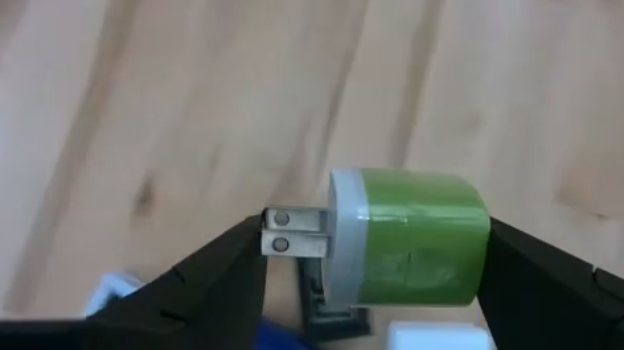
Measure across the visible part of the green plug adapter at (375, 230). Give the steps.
Physical size ~ 2.9 cm
Opposite edges: (375, 169), (375, 305)
Apparent size = 305 - 169 = 136 px
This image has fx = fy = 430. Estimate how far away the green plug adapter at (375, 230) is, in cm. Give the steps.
Depth = focal length * physical size / apparent size = 430 * 2.9 / 136 = 9.2 cm
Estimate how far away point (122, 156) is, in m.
0.22
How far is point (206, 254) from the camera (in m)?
0.08
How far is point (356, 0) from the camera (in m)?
0.24
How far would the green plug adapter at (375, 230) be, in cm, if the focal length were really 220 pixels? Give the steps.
Depth = focal length * physical size / apparent size = 220 * 2.9 / 136 = 4.7 cm
